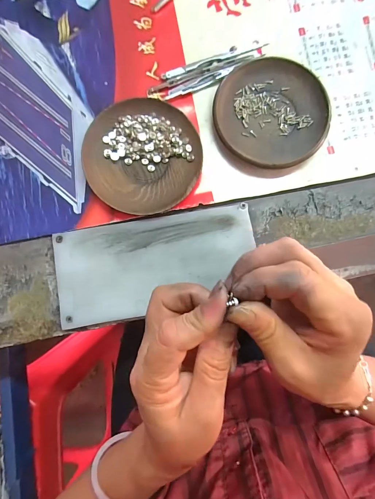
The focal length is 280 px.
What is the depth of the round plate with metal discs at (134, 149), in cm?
28.5
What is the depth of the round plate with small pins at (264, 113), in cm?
29.0
